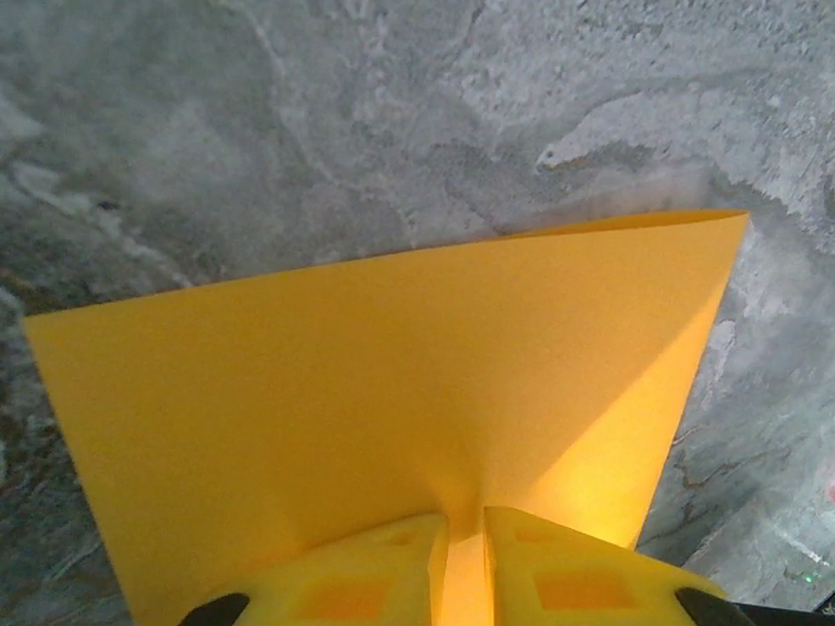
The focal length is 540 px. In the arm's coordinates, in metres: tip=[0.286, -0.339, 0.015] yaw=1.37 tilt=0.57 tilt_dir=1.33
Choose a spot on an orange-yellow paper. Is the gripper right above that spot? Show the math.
Orange-yellow paper: at (250, 420)
Spot straight below the gripper: (456, 536)
Offset right in the picture ≈ -0.029 m
Offset up in the picture ≈ 0.036 m
Picture right, in the arm's axes = (cos(yaw), sin(yaw)) = (cos(1.37), sin(1.37)) = (0.199, 0.980)
Picture up, in the arm's axes = (-sin(yaw), cos(yaw)) = (-0.980, 0.199)
Move = offset right × picture right + offset up × picture up = -0.029 × (0.199, 0.980) + 0.036 × (-0.980, 0.199) = (-0.041, -0.021) m
Target = tip + move = (0.286, -0.339) + (-0.041, -0.021) = (0.245, -0.360) m
Length of the move = √((-0.041)² + (-0.021)²) = 0.046 m
Lined up (within 0.02 m)? 0.046 ≥ 0.02, so no
